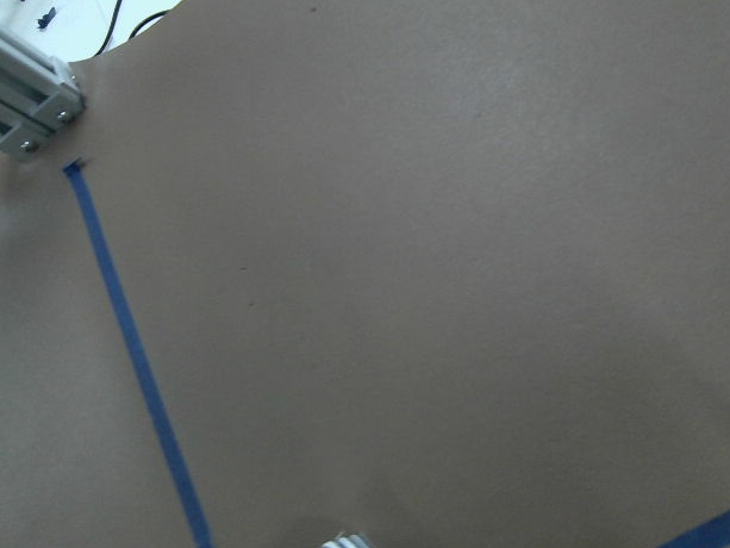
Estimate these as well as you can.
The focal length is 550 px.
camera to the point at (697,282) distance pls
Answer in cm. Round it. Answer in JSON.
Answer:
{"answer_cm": 23}
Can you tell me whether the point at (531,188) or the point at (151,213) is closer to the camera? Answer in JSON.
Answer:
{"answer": "point at (531,188)"}
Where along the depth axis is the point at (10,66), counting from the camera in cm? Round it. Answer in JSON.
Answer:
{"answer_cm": 32}
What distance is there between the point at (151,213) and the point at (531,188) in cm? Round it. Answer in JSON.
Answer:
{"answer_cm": 22}
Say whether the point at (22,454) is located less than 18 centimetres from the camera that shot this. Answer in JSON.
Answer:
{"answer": false}
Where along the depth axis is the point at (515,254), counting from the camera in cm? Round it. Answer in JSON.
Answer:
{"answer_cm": 25}
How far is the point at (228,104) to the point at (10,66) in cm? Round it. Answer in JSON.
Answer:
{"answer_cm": 12}
